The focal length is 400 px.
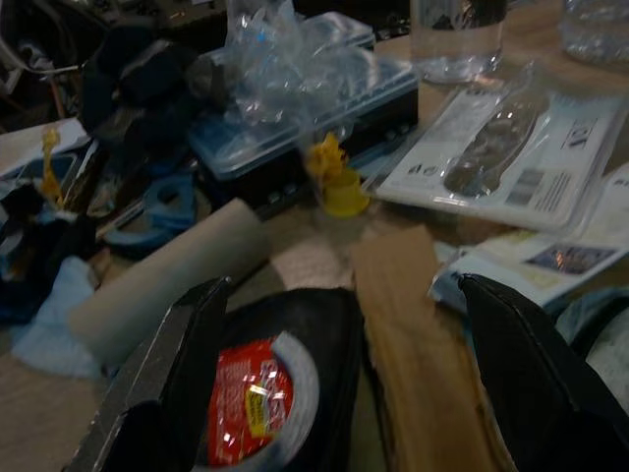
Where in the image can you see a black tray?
[324, 325]

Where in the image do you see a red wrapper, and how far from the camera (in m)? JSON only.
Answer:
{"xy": [251, 398], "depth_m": 0.158}

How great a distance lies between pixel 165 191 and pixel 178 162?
0.079 ft

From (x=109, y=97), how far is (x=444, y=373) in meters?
0.284

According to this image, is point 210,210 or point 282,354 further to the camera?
point 210,210

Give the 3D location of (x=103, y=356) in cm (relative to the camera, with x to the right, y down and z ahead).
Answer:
(-10.9, 6.4, 20.4)

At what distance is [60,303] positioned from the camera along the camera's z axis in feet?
0.835

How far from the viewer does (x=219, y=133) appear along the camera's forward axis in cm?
28.5

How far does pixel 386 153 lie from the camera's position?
1.026 ft

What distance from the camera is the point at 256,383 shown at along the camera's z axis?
0.534 ft

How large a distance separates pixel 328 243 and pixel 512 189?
0.116 metres

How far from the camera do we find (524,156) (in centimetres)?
25.5

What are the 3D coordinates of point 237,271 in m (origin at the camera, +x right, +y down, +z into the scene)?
(-0.047, 0.024, 0.242)

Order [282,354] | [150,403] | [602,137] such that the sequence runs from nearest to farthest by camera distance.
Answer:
[150,403]
[282,354]
[602,137]

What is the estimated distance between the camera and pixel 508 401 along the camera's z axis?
3.21 inches

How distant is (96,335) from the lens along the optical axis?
203mm

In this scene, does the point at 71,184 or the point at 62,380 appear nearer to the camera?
the point at 62,380

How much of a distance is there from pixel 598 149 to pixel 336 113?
0.541 ft

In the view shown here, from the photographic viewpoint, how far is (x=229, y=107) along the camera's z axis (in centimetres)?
29.6
